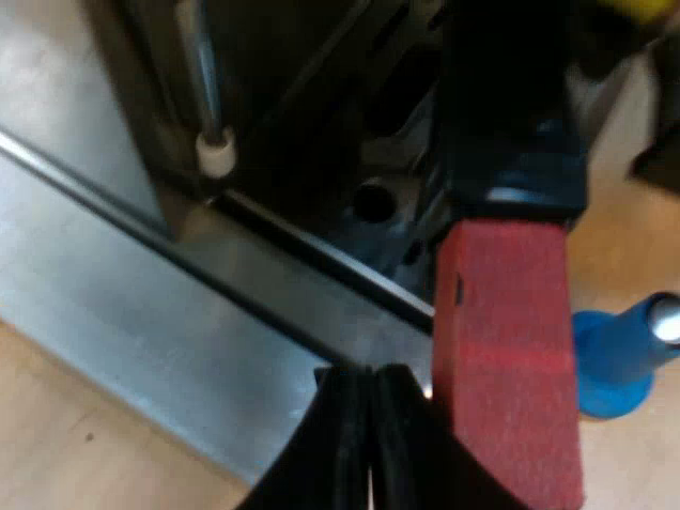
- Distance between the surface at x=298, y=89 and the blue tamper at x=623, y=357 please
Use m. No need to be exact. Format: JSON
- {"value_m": 0.18}
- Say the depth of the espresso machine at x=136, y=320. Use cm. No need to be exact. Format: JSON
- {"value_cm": 24}
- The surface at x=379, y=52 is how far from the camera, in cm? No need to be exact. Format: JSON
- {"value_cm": 29}
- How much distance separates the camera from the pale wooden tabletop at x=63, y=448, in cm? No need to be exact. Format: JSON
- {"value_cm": 27}
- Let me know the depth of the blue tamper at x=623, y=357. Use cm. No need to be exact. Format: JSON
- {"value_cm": 27}
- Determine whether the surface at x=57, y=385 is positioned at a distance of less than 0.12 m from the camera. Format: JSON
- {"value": false}
